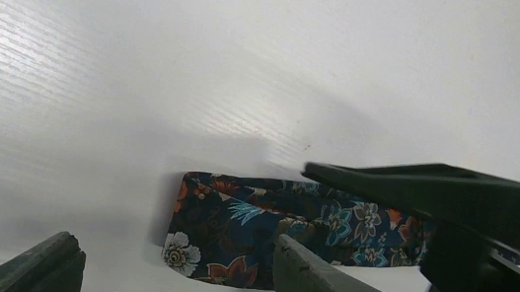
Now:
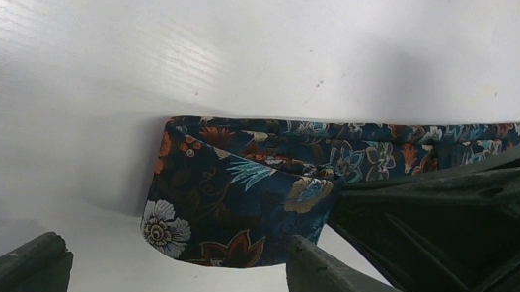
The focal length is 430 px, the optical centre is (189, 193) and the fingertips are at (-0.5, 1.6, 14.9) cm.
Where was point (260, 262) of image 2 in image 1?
[255, 286]
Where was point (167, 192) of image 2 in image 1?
[183, 226]
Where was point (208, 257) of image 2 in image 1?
[213, 276]
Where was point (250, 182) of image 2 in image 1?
[245, 218]
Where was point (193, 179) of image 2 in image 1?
[203, 215]
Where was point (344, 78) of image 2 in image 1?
[329, 144]
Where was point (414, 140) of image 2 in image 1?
[398, 202]
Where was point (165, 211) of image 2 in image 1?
[181, 240]
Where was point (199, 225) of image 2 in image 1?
[207, 250]
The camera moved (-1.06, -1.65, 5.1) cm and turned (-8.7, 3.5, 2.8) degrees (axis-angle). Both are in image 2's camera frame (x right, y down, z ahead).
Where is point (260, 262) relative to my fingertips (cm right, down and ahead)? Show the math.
In image 1: (255, 286)
Lens distortion: small
Without the rotation = (255, 286) rotated by (8.7, -3.5, -2.8) degrees = (230, 216)
Disparity in y = 216 − 262 = -46 px
Pixels from centre = 216 − 193 = 23 px
Depth = (focal length × move down − pixels from centre × move ahead) ÷ disparity = (430 × (-1.65) − 23 × 5.1) ÷ (-46) = (-709.5 − 117.3) ÷ (-46) = -826.8 ÷ (-46) = 18.0 cm
Right of the camera = (x − centre x) × depth ÷ focal length = (260 − 189) × 18.0 ÷ 430 = 3.0 cm
Down from the camera = (y − centre y) × depth ÷ focal length = (262 − 193) × 18.0 ÷ 430 = 2.9 cm
Offset = (right, down, depth) − fingertips = (3.0, 2.9, 18.0) − (-0.5, 1.6, 14.9) = (3.5, 1.3, 3.1) cm
Between the fingers? no
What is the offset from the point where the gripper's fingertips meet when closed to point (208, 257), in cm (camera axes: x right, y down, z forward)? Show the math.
In image 1: (213, 276)
Lens distortion: small
Without the rotation = (213, 276) rotated by (8.7, -3.5, -2.8) degrees = (189, 209)
Disparity in y = 209 − 257 = -48 px
Pixels from centre = 209 − 193 = 16 px
Depth = (focal length × move down − pixels from centre × move ahead) ÷ disparity = (430 × (-1.65) − 16 × 5.1) ÷ (-48) = (-709.5 − 81.6) ÷ (-48) = -791.1 ÷ (-48) = 16.5 cm
Right of the camera = (x − centre x) × depth ÷ focal length = (208 − 189) × 16.5 ÷ 430 = 0.7 cm
Down from the camera = (y − centre y) × depth ÷ focal length = (257 − 193) × 16.5 ÷ 430 = 2.5 cm
Offset = (right, down, depth) − fingertips = (0.7, 2.5, 16.5) − (-0.5, 1.6, 14.9) = (1.2, 0.9, 1.6) cm
Between the fingers? maybe
